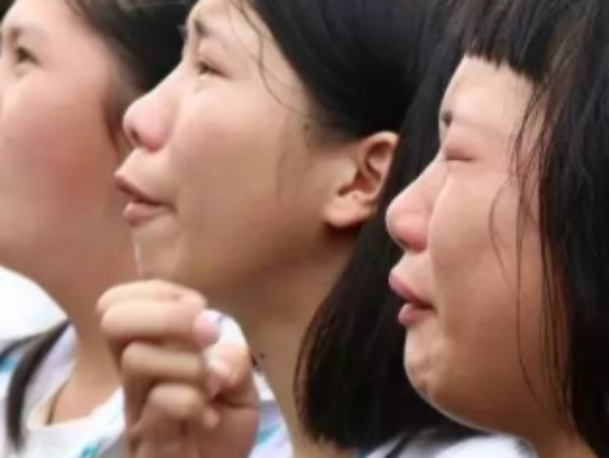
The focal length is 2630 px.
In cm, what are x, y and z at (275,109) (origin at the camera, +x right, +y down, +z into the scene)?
(-3, -11, 252)

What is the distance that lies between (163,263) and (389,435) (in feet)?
0.94

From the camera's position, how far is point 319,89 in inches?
99.9

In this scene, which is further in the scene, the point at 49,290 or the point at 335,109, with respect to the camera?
the point at 49,290

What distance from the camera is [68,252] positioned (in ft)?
10.1

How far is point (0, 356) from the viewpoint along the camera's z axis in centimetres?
344

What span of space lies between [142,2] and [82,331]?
16.0 inches

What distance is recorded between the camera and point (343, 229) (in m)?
2.56

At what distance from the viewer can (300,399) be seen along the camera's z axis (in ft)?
7.98

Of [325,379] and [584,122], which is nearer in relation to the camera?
[584,122]

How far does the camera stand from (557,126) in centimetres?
172

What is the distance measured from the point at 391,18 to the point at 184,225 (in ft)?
0.94

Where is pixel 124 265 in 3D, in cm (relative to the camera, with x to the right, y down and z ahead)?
(-21, 4, 309)

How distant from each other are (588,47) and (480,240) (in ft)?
0.48

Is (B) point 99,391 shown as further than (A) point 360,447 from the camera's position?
Yes

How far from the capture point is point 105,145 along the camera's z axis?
120 inches

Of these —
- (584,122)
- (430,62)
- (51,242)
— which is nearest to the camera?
(584,122)

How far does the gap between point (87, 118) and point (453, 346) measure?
1.36m

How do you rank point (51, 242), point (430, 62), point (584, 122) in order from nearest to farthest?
point (584, 122)
point (430, 62)
point (51, 242)

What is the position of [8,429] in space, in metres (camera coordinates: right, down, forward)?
(-0.36, 0.25, 3.23)

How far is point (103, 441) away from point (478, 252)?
1.23m

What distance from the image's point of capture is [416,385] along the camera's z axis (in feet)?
5.89

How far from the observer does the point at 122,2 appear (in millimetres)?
3067
